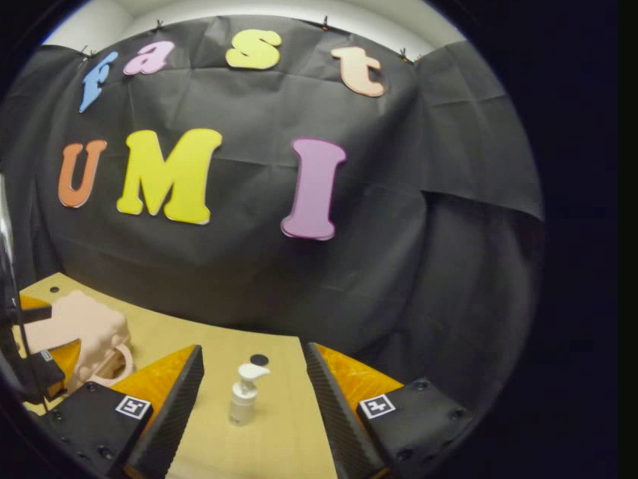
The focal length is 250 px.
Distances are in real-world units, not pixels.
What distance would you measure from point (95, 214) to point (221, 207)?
0.501m

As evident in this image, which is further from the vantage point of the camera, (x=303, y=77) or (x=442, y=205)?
(x=442, y=205)

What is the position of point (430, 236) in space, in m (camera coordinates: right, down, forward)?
(0.422, -0.015, 0.820)

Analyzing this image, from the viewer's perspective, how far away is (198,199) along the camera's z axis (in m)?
0.597

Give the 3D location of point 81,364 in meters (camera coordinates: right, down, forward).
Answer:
(-0.412, 0.275, 0.205)

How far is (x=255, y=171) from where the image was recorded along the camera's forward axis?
2.025ft

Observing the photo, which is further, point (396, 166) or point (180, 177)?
point (396, 166)

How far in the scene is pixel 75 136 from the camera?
1.527 ft

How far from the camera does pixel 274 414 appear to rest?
38.1 centimetres

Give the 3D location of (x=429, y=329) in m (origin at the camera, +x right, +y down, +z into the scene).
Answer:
(0.412, 0.344, 0.727)

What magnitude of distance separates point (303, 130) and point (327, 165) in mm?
140

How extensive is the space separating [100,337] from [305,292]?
23.01 inches

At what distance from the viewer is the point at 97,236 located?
562mm

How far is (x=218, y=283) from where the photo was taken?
2.128ft

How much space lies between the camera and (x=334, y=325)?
767 mm

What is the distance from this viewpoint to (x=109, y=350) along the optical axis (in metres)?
0.297

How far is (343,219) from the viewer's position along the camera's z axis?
2.334ft

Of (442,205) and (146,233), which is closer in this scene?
(146,233)

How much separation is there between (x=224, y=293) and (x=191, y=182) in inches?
15.44

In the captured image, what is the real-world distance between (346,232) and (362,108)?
1.554 feet

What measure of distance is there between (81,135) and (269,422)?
1.226 metres
